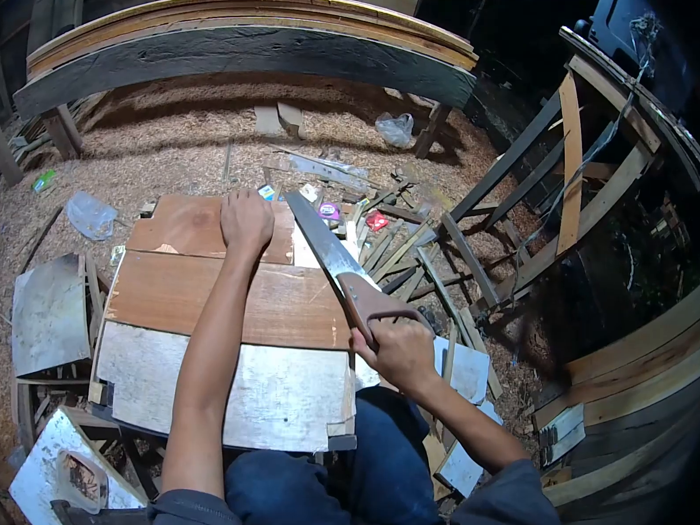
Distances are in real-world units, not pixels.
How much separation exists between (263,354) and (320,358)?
0.079 metres

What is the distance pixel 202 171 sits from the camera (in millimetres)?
902

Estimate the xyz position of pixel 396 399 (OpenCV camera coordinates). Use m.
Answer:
(0.081, 0.220, 0.399)

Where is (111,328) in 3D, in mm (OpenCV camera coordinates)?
(-346, 99, 277)

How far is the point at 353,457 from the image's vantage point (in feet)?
1.119

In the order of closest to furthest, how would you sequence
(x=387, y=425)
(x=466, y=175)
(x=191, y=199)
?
(x=387, y=425) → (x=191, y=199) → (x=466, y=175)

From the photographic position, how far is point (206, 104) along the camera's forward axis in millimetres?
988

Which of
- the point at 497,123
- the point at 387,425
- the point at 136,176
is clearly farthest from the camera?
the point at 497,123

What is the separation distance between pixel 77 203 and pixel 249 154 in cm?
77.4

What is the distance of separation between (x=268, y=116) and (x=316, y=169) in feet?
1.151

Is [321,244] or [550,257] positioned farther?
[550,257]

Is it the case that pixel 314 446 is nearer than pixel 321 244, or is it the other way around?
pixel 314 446

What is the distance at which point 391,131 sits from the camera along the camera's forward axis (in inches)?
48.22

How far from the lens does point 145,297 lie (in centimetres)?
31.6

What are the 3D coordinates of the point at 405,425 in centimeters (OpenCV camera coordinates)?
(10.1, 27.2, 39.3)

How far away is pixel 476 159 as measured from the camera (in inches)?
60.97

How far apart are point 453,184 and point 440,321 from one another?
2.490 ft

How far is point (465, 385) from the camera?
0.751 metres

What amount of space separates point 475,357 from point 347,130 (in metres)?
1.105

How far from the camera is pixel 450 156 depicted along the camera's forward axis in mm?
1418

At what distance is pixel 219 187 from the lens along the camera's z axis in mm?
890

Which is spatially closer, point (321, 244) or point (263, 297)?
point (263, 297)

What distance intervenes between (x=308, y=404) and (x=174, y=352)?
0.642ft
